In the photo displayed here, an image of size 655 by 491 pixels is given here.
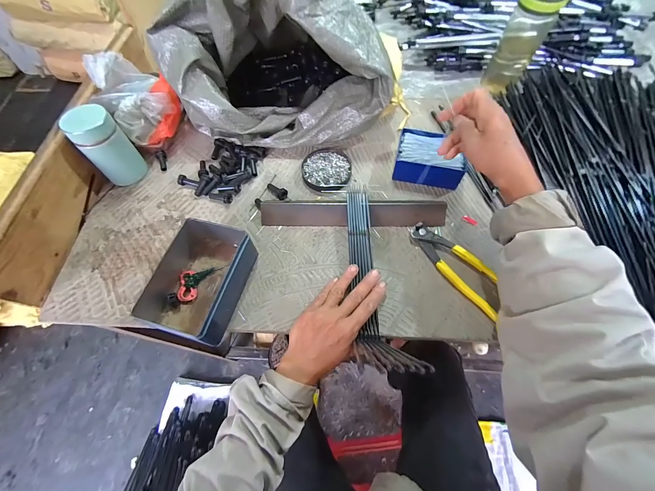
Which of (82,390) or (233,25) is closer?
(233,25)

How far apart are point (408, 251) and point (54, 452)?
155.4 centimetres

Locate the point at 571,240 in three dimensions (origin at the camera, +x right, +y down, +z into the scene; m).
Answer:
(0.243, -0.005, 0.292)

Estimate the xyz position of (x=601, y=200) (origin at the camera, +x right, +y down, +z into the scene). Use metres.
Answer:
(0.385, -0.063, 0.411)

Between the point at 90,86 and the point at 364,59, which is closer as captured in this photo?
the point at 364,59

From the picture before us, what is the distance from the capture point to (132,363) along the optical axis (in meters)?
1.20

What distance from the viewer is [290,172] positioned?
0.52 metres

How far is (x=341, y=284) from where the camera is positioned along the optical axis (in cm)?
39.1

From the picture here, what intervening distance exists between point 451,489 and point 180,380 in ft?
3.29

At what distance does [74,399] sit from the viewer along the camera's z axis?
46.07 inches

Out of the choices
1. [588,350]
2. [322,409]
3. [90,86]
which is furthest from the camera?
[322,409]

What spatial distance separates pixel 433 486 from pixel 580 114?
0.64 meters

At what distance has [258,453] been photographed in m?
0.30

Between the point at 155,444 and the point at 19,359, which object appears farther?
the point at 19,359

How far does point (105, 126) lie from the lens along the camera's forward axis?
0.44 meters

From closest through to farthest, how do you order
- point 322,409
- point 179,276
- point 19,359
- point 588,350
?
point 588,350 < point 179,276 < point 322,409 < point 19,359

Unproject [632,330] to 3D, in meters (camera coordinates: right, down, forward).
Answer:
(0.261, 0.073, 0.250)

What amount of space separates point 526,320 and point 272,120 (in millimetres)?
463

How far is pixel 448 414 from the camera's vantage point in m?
0.50

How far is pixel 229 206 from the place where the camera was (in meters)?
0.49

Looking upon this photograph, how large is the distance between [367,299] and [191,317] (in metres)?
0.24

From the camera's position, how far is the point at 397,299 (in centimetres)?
40.3

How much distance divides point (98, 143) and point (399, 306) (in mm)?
502
